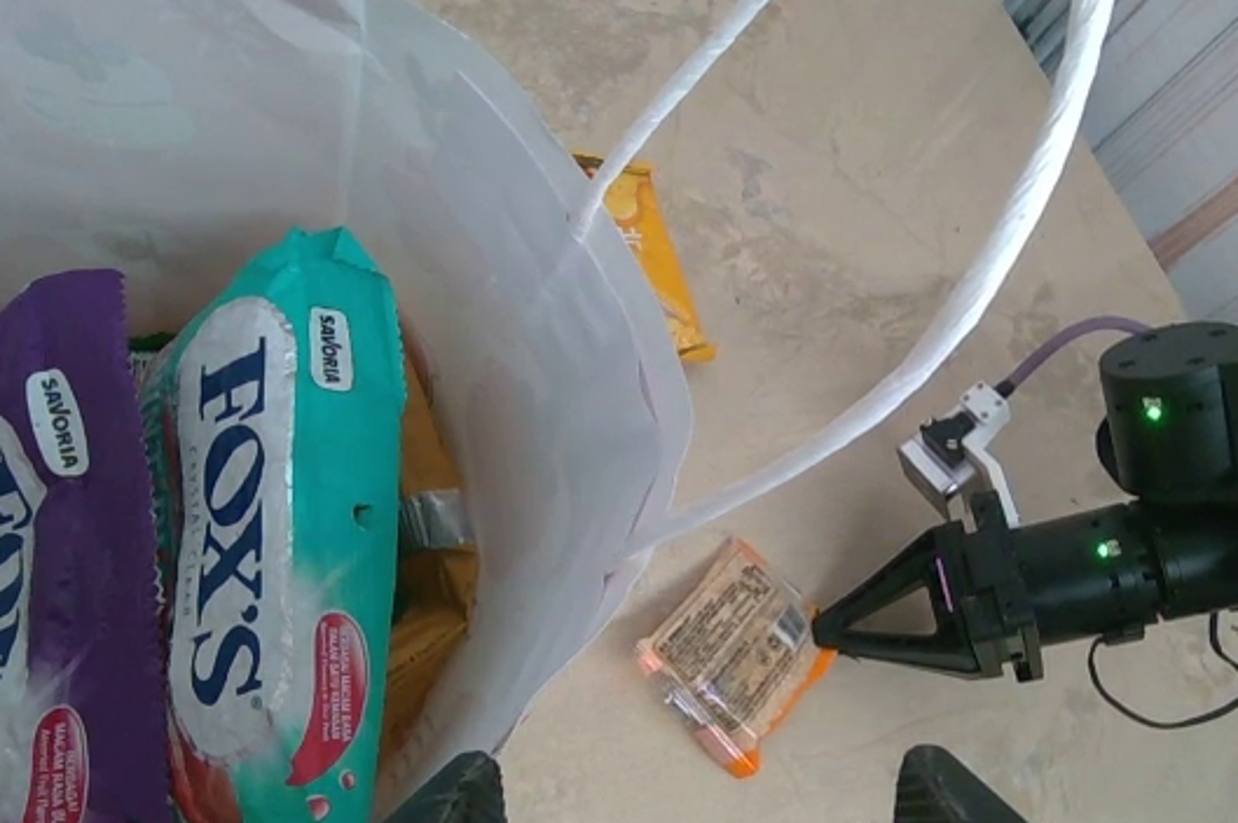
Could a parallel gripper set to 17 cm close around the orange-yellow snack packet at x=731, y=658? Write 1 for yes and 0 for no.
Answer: 1
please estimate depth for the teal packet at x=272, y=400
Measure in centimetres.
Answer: 18.9 cm
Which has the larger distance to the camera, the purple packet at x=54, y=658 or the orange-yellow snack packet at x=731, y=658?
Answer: The orange-yellow snack packet
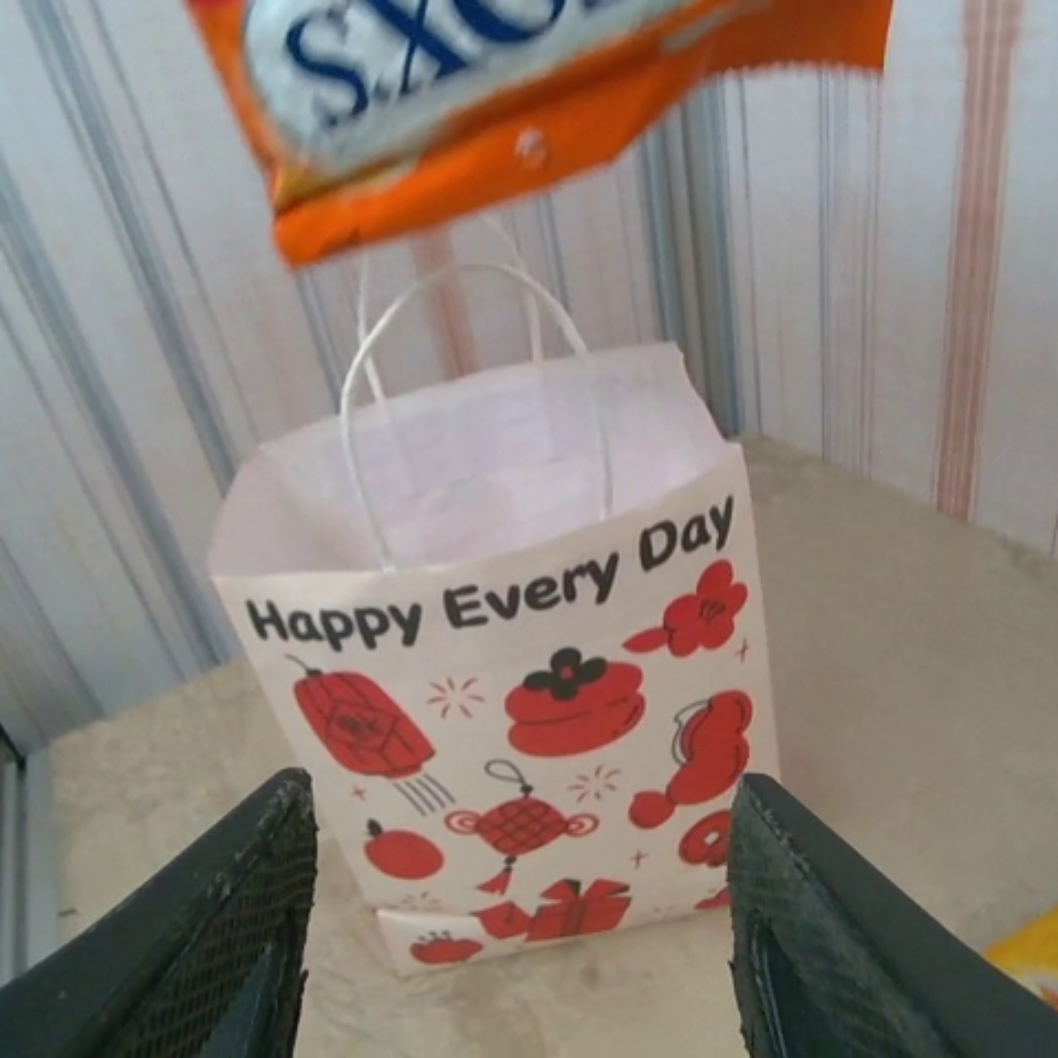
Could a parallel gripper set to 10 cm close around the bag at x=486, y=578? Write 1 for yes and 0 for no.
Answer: 0
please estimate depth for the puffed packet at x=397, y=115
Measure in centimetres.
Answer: 17.3 cm
